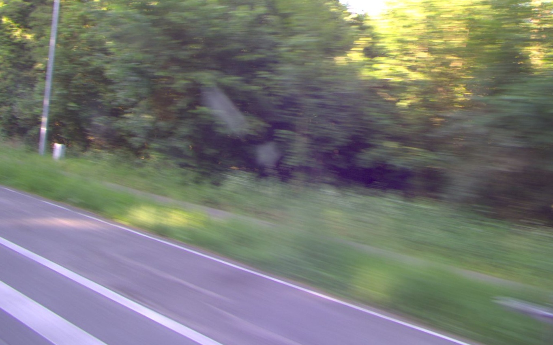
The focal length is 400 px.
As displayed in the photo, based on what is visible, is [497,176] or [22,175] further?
[22,175]

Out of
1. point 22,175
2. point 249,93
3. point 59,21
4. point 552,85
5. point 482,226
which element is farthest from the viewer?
point 59,21

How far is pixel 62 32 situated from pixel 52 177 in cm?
1123

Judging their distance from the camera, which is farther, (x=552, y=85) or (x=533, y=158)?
(x=533, y=158)

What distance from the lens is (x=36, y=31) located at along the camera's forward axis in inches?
827

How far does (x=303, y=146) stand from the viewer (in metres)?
12.1

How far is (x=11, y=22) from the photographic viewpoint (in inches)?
848

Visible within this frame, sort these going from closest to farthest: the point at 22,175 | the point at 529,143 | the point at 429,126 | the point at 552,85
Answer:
the point at 552,85, the point at 529,143, the point at 22,175, the point at 429,126

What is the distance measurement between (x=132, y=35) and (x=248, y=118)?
15.9ft

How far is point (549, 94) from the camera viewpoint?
696cm

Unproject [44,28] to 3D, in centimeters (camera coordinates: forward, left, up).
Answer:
(2142, 1175, 707)

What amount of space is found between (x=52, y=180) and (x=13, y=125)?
15868mm

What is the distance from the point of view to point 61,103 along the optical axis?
18765 millimetres

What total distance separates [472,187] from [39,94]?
2030cm

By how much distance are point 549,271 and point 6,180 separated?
12.3 m

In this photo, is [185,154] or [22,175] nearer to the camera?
[22,175]

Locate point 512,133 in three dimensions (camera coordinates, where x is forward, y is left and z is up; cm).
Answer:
(841, -523, 84)

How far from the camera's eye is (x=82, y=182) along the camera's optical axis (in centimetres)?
1129

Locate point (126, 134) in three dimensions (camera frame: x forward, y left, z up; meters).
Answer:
(19.28, 6.90, 1.72)

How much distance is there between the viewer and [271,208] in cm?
1069

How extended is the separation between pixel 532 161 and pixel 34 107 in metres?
21.7

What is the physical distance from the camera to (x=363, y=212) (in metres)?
10.2

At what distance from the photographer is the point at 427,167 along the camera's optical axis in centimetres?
1125
